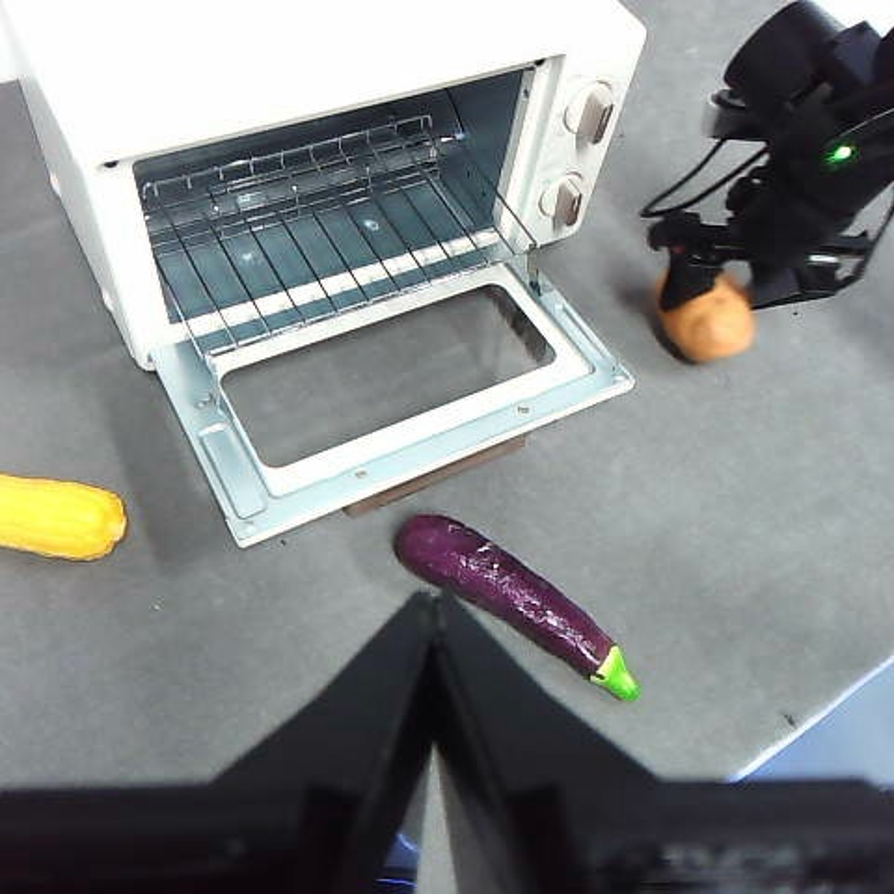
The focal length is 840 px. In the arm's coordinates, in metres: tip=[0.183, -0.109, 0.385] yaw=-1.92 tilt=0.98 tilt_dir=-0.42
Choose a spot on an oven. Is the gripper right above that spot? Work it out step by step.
Oven: at (287, 56)
Where the gripper would land: below the picture
Error right in the picture ≈ -0.067 m
Error up in the picture ≈ 0.412 m
Picture right, in the arm's axes = (cos(yaw), sin(yaw)) = (cos(-1.92), sin(-1.92)) = (-0.342, -0.940)
Picture up, in the arm's axes = (-sin(yaw), cos(yaw)) = (0.940, -0.342)
Move = error right · picture right + error up · picture up = -0.067 · (-0.342, -0.940) + 0.412 · (0.940, -0.342) = (0.410, -0.078) m
Target = tip + move = (0.183, -0.109) + (0.410, -0.078) = (0.593, -0.187) m
Length of the move = √(0.410² + (-0.078)²) = 0.417 m
Lined up (within 0.02 m)? 0.417 ≥ 0.02, so no
